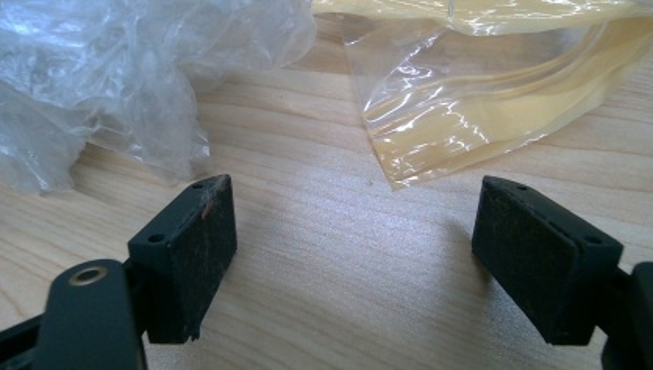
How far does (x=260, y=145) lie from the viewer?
0.398 ft

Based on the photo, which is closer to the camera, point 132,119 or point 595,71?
point 132,119

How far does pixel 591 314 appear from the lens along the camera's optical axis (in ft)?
0.209

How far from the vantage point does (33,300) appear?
99 millimetres

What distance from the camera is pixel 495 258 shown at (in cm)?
8.2

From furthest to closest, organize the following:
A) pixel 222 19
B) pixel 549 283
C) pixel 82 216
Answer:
pixel 82 216
pixel 222 19
pixel 549 283

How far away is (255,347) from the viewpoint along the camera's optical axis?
92 millimetres

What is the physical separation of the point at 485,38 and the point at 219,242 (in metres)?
0.139

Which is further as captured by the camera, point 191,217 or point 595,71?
point 595,71

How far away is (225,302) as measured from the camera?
0.319 ft

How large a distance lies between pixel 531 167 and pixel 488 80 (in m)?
0.040

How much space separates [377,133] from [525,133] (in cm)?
5.2

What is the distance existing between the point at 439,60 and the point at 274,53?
7.5 cm

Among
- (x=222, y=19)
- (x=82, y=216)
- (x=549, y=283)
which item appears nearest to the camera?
(x=549, y=283)

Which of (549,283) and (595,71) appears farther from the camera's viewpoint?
(595,71)

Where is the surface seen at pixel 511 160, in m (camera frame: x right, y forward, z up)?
(0.065, 0.119, 0.009)

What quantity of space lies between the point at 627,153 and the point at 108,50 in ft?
0.542

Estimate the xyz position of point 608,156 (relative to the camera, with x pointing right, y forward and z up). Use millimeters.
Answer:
(101, 120, 10)

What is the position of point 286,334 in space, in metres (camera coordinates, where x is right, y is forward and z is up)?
(-0.011, 0.093, -0.041)

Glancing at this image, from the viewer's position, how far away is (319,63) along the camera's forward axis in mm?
140

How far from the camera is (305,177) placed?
0.379 ft

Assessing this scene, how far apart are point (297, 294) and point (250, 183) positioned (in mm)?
40

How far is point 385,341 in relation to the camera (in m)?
0.092
